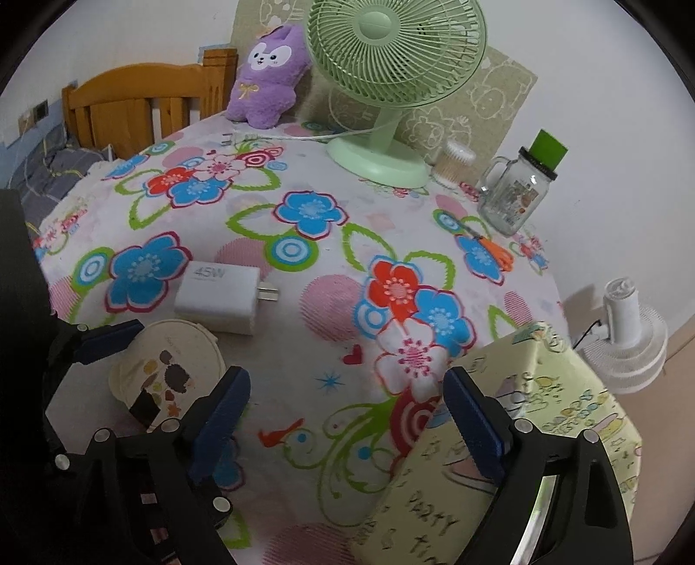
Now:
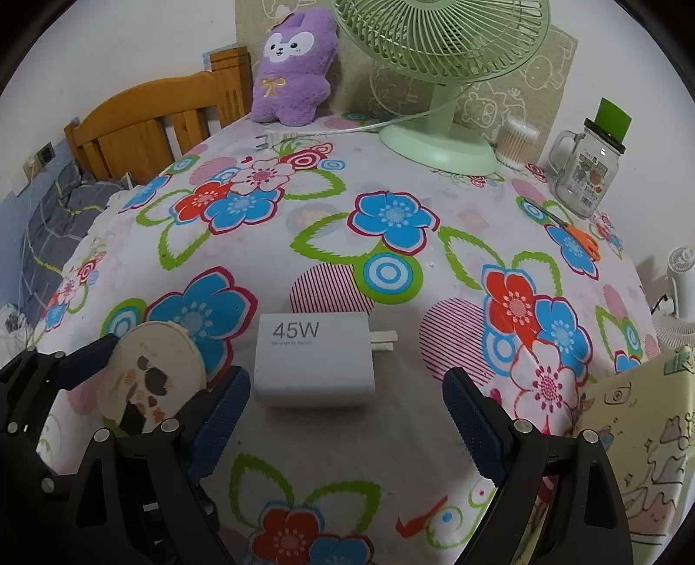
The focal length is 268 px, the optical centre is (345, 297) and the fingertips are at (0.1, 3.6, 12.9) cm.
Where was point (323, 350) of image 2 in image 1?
[223, 287]
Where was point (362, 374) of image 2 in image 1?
[245, 307]
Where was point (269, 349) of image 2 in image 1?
[189, 281]
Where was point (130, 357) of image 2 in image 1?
[96, 287]
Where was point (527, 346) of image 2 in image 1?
[399, 320]
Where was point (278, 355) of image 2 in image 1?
[194, 285]
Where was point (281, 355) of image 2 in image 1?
[196, 286]
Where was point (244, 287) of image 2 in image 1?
[186, 247]
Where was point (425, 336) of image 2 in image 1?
[306, 296]
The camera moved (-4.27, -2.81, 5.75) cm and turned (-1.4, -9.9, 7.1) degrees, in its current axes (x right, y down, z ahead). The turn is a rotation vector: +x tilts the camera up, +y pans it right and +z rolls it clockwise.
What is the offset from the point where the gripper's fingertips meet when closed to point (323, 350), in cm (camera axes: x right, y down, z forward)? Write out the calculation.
Same point in image 1: (223, 287)
Lens distortion: small
Without the rotation = (223, 287) rotated by (1.4, 9.9, -7.1) degrees = (274, 293)
Shift in y = 293 − 350 = -57 px
Pixels from centre = 293 − 297 = -4 px
Depth = (focal length × move down − pixels from centre × move ahead) ÷ shift = (268 × (-2.81) − (-4) × 5.75) ÷ (-57) = (-753.08 − (-23)) ÷ (-57) = -730.08 ÷ (-57) = 12.8 cm
Right of the camera = (x − centre x) × depth ÷ focal length = (323 − 345) × 12.8 ÷ 268 = -1.1 cm
Down from the camera = (y − centre y) × depth ÷ focal length = (350 − 297) × 12.8 ÷ 268 = 2.5 cm
Offset = (right, down, depth) − fingertips = (-1.1, 2.5, 12.8) − (0.1, 3.6, 12.9) = (-1.2, -1.1, -0.1) cm
Would closing now pinch that exact spot? maybe
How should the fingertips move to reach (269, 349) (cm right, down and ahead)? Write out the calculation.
Same point in image 1: (189, 281)
Lens distortion: noticeable, but triangulation still works here
Without the rotation = (189, 281) rotated by (1.4, 9.9, -7.1) degrees = (245, 291)
Shift in y = 291 − 349 = -58 px
Pixels from centre = 291 − 297 = -6 px
Depth = (focal length × move down − pixels from centre × move ahead) ÷ shift = (268 × (-2.81) − (-6) × 5.75) ÷ (-58) = (-753.08 − (-34.5)) ÷ (-58) = -718.58 ÷ (-58) = 12.4 cm
Right of the camera ≈ -3.7 cm
Down from the camera ≈ 2.5 cm
Offset = (right, down, depth) − fingertips = (-3.7, 2.5, 12.4) − (0.1, 3.6, 12.9) = (-3.8, -1.1, -0.5) cm
Would closing now pinch that exact spot? maybe
